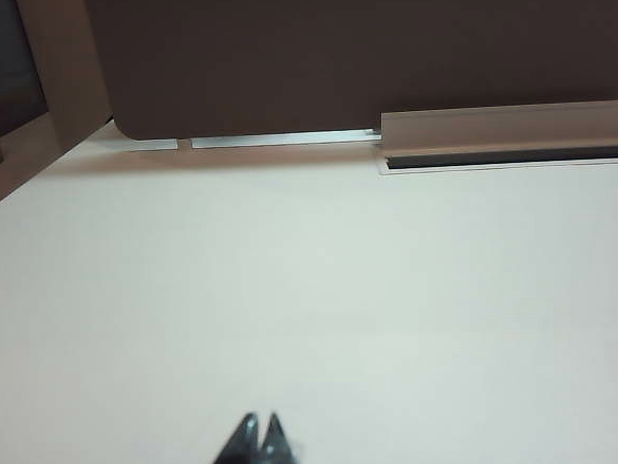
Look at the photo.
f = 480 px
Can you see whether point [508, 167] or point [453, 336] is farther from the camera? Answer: point [508, 167]
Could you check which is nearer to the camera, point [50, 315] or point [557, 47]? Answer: point [50, 315]
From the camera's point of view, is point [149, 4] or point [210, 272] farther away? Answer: point [149, 4]
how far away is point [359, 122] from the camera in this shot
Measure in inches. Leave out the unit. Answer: 30.1
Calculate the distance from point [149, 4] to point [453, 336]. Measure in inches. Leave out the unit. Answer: 24.5
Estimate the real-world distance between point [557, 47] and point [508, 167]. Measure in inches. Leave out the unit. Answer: 8.1
